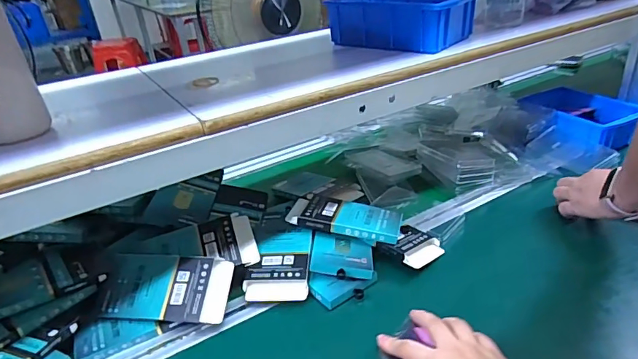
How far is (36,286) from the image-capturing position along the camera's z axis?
518 millimetres

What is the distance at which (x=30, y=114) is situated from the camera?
46.5 centimetres

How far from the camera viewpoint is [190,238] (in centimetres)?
58.7

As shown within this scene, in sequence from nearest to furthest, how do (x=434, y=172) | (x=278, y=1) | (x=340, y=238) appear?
(x=340, y=238) → (x=434, y=172) → (x=278, y=1)

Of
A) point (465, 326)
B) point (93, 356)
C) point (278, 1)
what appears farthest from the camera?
point (278, 1)

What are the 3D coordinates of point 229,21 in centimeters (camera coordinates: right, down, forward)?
(-23.3, -41.1, 121.8)

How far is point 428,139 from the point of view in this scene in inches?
32.83

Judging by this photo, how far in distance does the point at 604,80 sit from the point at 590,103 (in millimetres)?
453

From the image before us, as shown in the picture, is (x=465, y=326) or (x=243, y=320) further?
(x=243, y=320)

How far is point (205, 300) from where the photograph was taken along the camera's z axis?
1.692 ft

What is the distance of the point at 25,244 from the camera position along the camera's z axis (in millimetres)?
561

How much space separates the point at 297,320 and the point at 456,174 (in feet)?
1.197

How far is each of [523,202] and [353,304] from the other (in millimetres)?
349

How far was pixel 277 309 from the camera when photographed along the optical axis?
21.34 inches

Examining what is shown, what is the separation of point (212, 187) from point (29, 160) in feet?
0.942

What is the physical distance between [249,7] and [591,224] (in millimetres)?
1015

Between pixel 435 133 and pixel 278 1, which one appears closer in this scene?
pixel 435 133

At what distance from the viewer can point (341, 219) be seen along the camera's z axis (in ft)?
1.978

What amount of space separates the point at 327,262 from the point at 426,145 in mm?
350

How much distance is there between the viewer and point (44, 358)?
470 millimetres

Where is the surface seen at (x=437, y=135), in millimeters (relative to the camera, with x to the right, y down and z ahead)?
(219, -80, 827)

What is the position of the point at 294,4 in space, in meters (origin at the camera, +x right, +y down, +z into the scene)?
(-0.064, -0.479, 1.276)

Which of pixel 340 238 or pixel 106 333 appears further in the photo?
pixel 340 238
